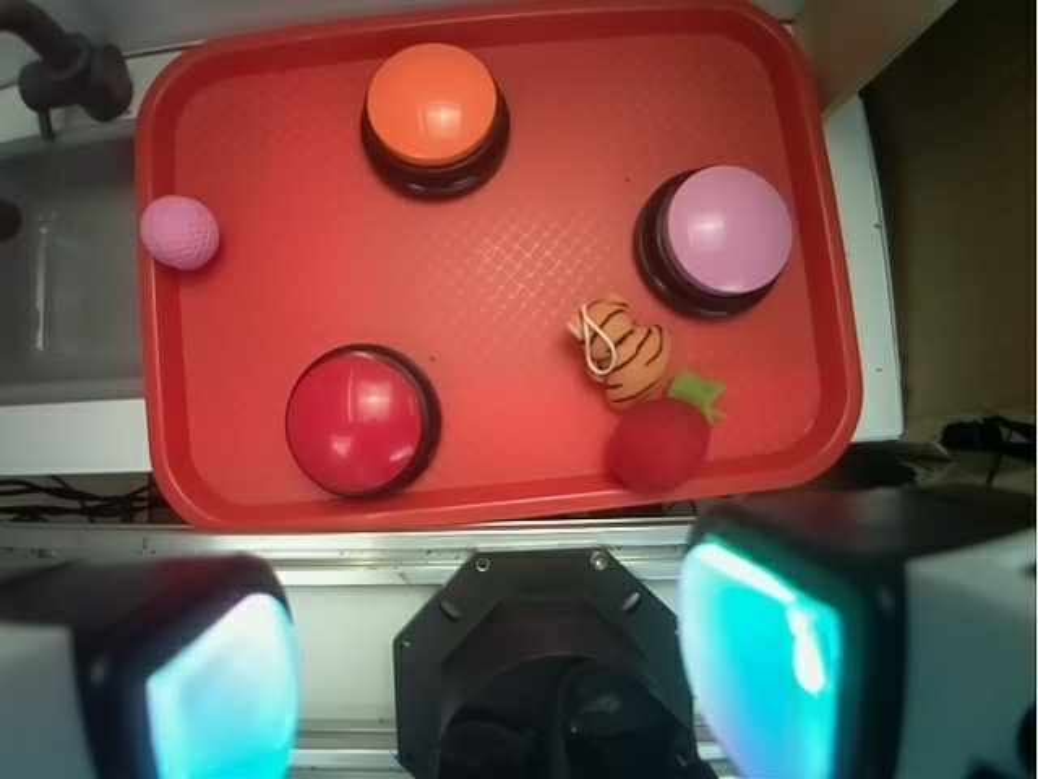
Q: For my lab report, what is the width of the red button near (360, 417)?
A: 7.1 centimeters
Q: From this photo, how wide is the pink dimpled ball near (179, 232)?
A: 4.2 centimeters
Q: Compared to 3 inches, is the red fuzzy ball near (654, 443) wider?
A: no
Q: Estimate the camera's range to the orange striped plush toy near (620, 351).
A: 27.9 centimeters
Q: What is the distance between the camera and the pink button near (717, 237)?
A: 28.2 centimeters
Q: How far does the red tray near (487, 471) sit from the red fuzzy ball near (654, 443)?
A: 9.4 centimeters
